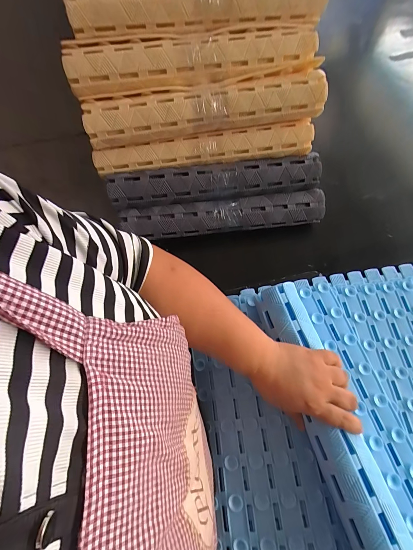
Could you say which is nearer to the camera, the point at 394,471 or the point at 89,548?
the point at 89,548

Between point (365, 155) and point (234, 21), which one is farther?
point (365, 155)

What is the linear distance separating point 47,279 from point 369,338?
47.4cm

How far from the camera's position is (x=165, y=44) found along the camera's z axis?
419 mm

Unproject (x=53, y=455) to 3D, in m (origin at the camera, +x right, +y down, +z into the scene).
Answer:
(-0.082, 0.096, 0.147)

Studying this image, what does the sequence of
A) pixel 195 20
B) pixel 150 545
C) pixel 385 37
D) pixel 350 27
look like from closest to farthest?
pixel 150 545 < pixel 195 20 < pixel 385 37 < pixel 350 27

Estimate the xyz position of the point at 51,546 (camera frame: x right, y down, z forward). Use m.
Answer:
(-0.077, 0.136, 0.137)

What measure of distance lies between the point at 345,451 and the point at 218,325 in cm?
21.8

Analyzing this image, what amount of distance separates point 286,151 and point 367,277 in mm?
289

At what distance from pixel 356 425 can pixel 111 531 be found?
304mm

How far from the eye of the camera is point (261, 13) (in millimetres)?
427

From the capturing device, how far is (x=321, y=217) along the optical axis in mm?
550

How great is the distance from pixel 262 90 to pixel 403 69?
688 millimetres

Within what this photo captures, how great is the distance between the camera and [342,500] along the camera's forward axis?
32.7 centimetres

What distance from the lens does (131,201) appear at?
0.510 metres

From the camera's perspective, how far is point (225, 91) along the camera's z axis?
44.3 cm

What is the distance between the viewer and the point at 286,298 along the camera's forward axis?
42.0 centimetres

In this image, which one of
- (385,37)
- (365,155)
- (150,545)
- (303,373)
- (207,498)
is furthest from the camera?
(385,37)

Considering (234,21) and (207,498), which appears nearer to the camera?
(207,498)

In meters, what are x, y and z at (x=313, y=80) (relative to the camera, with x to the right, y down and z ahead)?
(0.169, -0.308, 0.437)

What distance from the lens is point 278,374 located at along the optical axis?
13.62 inches

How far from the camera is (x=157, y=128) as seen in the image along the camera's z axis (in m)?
0.457

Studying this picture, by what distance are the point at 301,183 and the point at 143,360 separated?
0.463m
